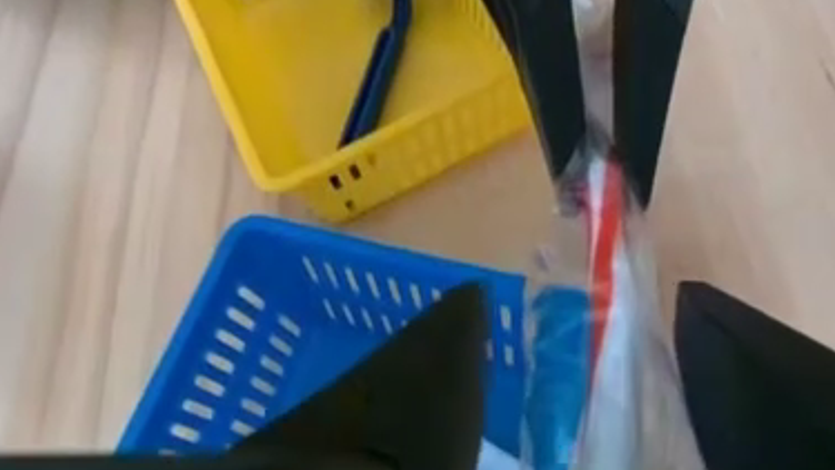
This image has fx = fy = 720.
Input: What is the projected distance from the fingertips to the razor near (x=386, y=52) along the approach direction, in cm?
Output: around 20.4 centimeters
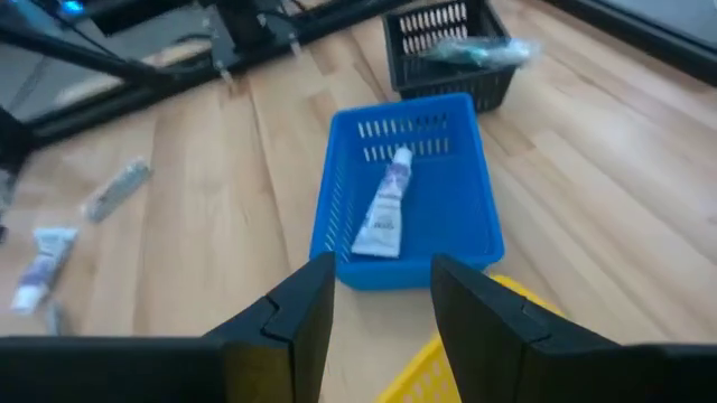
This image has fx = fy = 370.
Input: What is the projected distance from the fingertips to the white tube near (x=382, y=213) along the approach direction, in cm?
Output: around 16.6 centimeters
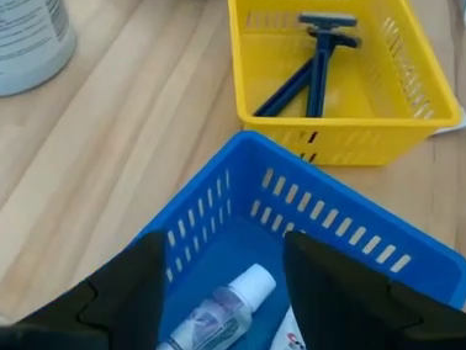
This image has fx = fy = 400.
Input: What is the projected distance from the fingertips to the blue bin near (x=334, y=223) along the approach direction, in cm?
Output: around 7.3 centimeters
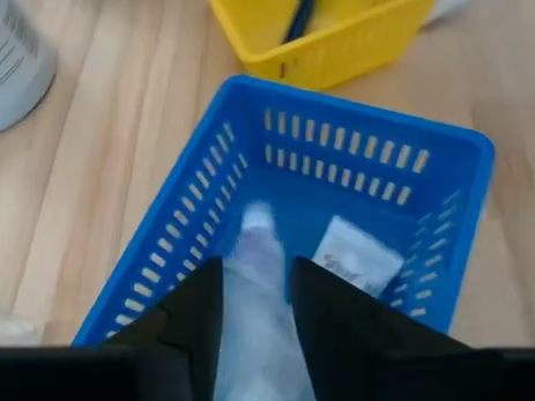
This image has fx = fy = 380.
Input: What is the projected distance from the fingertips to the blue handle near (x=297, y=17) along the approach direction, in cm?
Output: around 17.3 centimeters
